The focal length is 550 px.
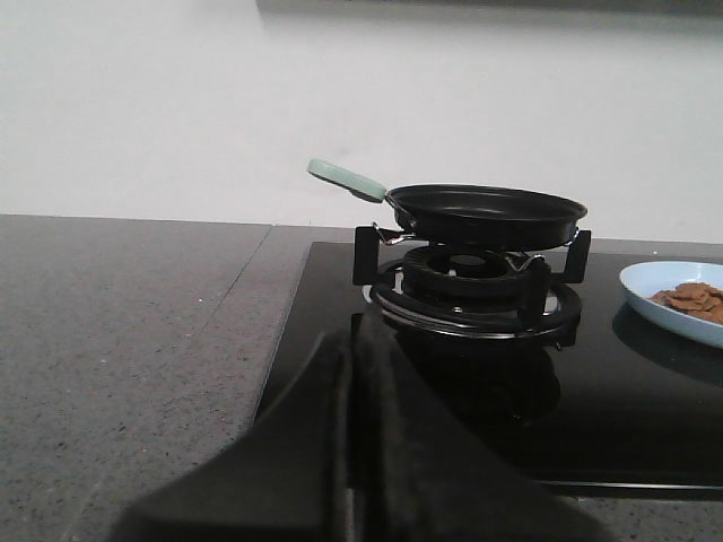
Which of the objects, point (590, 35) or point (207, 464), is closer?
point (207, 464)

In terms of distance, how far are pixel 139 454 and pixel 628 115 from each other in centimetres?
68.3

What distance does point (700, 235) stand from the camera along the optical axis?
762 millimetres

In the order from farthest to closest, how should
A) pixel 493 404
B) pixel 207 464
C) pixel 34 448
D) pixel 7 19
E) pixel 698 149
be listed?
pixel 698 149 > pixel 7 19 > pixel 493 404 > pixel 34 448 > pixel 207 464

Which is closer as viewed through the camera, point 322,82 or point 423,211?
point 423,211

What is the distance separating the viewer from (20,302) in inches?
17.85

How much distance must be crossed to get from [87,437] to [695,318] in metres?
0.397

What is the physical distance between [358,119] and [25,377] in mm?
484

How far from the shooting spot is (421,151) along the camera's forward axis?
72.1 centimetres

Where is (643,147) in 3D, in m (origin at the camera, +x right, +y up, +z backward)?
(0.364, 0.128, -0.724)

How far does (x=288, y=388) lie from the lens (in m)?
0.089

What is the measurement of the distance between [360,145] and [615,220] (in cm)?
35.9

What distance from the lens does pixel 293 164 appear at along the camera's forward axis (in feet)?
2.373

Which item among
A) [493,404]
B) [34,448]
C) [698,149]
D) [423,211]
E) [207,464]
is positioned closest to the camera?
[207,464]

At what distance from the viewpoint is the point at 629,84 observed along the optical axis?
700 millimetres

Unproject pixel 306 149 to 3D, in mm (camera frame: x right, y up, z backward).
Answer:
(-72, 125, -718)

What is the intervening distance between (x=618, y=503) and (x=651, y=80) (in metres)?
0.606

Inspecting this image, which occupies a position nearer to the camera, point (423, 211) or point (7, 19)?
point (423, 211)

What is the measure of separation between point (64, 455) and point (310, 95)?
0.524m

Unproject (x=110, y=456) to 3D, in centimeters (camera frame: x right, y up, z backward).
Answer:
(-12.1, -10.1, -26.8)

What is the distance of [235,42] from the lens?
67.7 centimetres

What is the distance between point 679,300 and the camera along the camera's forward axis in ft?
1.533

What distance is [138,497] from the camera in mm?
241
